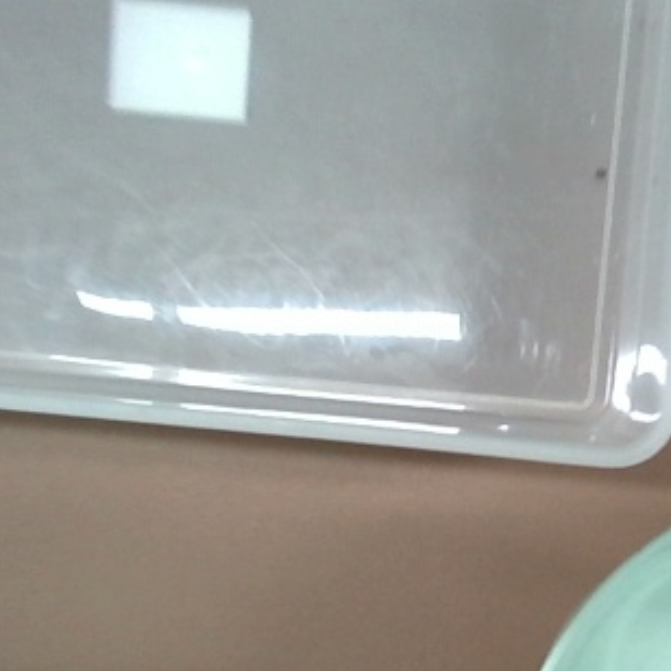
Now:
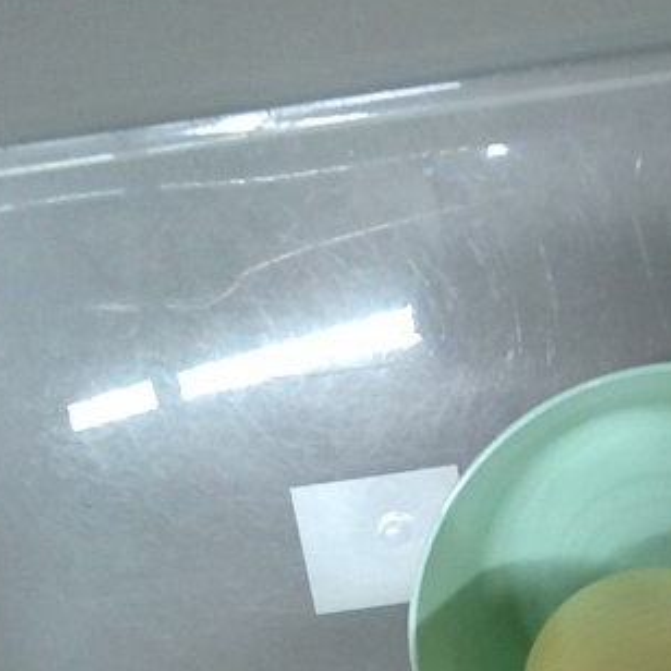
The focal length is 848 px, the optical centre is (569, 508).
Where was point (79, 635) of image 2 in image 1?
out of view
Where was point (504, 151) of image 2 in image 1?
out of view
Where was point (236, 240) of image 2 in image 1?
out of view
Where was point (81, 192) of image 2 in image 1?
out of view
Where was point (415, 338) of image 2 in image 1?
out of view
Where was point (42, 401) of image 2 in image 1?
out of view
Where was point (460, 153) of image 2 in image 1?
out of view
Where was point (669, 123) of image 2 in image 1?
out of view
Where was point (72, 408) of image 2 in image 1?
out of view
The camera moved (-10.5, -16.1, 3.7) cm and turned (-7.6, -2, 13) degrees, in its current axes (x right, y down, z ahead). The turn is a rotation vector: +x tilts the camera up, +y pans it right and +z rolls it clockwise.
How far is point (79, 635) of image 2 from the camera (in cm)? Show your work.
Match in image 1: out of view, so can't triangulate
Depth by eye ≈ 23.0 cm
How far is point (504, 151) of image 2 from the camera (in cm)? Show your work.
Match in image 1: out of view, so can't triangulate
Depth by eye ≈ 20.5 cm
